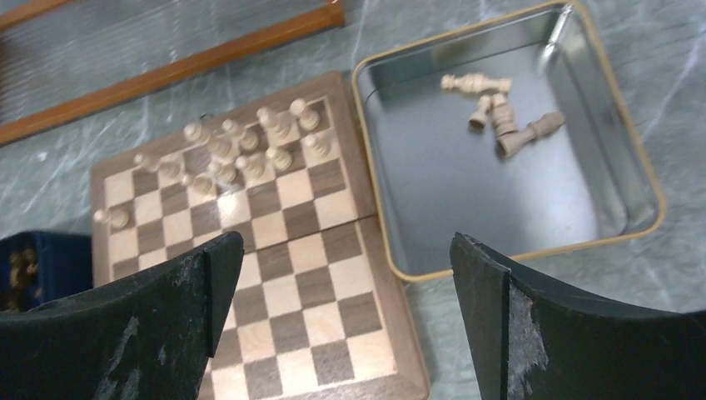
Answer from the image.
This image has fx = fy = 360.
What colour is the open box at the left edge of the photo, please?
Dark blue
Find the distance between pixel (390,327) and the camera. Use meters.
Approximately 0.279 m.
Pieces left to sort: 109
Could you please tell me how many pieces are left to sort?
There are 109 pieces left to sort.
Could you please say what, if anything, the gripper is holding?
The gripper is not holding anything.
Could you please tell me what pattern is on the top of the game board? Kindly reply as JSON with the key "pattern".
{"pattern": "checkered"}
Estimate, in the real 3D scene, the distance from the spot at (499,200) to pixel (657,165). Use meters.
Approximately 0.123 m.
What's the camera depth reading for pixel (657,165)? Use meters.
Approximately 0.283 m.
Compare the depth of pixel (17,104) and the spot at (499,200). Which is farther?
Pixel (17,104).
